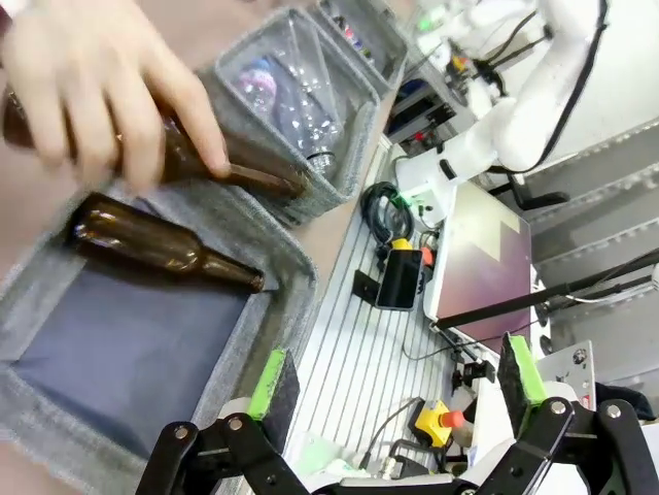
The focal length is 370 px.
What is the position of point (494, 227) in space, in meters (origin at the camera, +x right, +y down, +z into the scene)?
(0.525, -0.082, 1.110)

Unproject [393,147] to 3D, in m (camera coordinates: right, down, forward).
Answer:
(0.183, -0.301, 1.032)

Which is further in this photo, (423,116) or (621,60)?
(621,60)

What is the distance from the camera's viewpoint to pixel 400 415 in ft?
2.316

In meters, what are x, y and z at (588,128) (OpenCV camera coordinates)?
(2.431, -1.172, 2.777)

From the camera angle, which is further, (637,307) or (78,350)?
(637,307)

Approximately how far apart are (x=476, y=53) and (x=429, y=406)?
85.13 inches

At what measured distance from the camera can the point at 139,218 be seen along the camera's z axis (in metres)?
0.281

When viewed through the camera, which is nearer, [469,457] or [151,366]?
[151,366]

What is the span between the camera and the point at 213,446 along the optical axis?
97 mm

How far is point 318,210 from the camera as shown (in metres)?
0.439

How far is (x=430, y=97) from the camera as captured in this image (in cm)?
206.0

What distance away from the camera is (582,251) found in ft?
8.681

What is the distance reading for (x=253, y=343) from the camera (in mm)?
372

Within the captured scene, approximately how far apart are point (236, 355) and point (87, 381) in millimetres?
151

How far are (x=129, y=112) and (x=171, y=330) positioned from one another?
0.219 metres

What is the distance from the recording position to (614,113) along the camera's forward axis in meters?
2.549

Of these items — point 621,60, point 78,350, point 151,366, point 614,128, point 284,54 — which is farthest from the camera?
point 614,128

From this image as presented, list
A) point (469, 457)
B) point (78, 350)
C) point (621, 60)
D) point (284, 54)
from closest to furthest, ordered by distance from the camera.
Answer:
1. point (78, 350)
2. point (284, 54)
3. point (469, 457)
4. point (621, 60)

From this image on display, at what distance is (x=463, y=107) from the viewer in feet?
5.743

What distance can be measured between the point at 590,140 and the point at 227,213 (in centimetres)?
376.8

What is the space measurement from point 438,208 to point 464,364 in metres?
0.413

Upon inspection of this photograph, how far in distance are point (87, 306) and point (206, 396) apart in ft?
0.448
